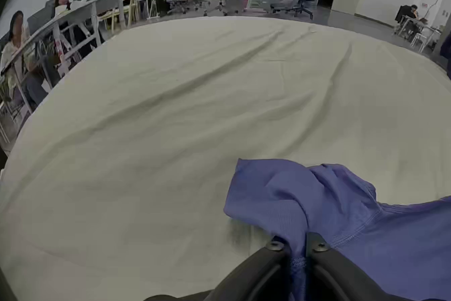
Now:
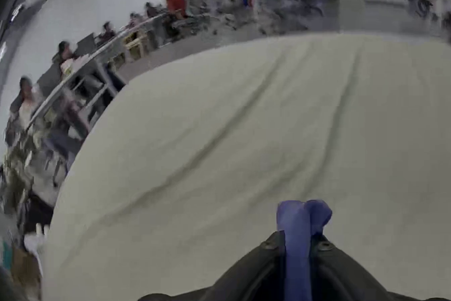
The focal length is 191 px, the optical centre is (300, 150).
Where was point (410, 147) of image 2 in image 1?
[402, 115]
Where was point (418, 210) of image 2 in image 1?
[415, 162]
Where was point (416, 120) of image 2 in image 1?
[405, 98]
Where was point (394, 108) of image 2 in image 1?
[386, 86]
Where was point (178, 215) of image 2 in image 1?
[159, 133]
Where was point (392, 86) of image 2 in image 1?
[383, 72]
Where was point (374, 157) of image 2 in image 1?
[371, 113]
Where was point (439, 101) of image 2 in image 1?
[423, 93]
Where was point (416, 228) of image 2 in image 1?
[416, 176]
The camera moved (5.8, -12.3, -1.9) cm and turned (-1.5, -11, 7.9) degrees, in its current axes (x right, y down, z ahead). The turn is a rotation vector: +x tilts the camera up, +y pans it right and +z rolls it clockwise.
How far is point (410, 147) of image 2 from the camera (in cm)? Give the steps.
Match in image 1: (402, 115)
Lens distortion: too large to triangulate
Depth by eye ~ 36.7 cm
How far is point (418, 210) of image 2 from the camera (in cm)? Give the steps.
Match in image 1: (415, 162)
Lens distortion: too large to triangulate
Depth by eye ~ 27.8 cm
